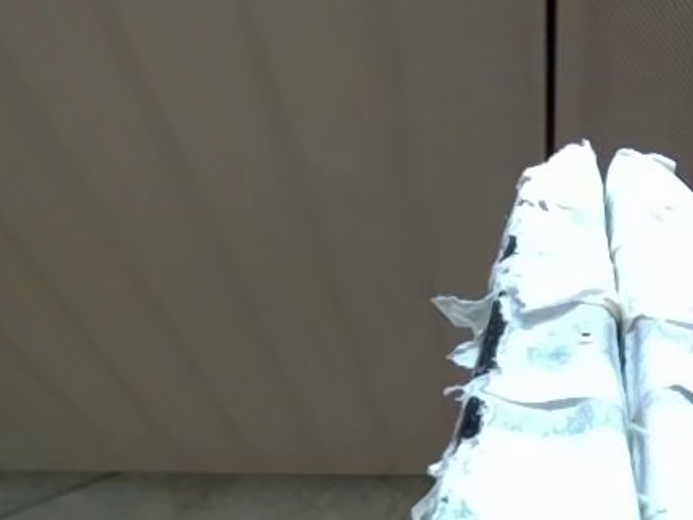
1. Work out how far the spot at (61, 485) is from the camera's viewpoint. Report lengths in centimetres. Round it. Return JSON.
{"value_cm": 81}
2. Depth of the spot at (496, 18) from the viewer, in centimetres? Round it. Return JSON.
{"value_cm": 33}
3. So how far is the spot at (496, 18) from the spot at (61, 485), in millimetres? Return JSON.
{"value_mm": 597}
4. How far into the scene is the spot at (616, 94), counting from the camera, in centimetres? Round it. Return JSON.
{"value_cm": 35}
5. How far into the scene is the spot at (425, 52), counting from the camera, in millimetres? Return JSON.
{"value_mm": 344}
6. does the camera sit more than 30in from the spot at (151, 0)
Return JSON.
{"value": false}
